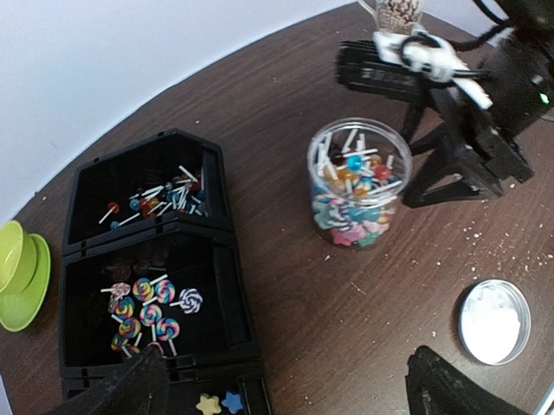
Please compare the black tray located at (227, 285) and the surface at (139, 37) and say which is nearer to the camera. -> the black tray located at (227, 285)
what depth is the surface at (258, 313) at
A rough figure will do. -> about 27 cm
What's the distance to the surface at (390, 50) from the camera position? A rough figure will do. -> about 14 cm
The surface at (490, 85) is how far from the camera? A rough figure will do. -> about 14 cm
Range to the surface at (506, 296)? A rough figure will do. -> about 24 cm
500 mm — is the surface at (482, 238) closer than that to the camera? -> yes
